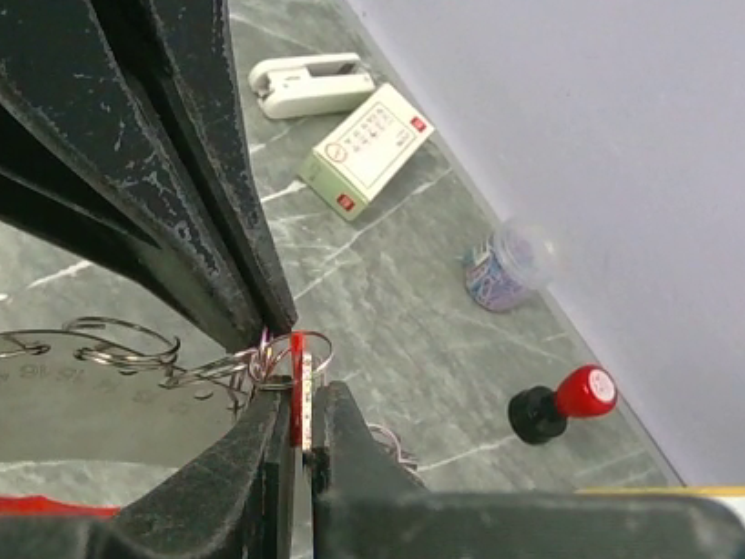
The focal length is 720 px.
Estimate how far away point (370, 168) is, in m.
0.526
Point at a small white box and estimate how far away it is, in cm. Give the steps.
Position in the image: (350, 166)
Endpoints: (339, 126), (393, 175)
Apparent size = sqrt((393 - 339)^2 + (175 - 126)^2) = 73 px
Physical size ≈ 5.4 cm
Depth = focal length * physical size / apparent size = 720 * 5.4 / 73 = 53.3 cm
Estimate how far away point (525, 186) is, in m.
0.627
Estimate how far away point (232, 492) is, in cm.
8.6
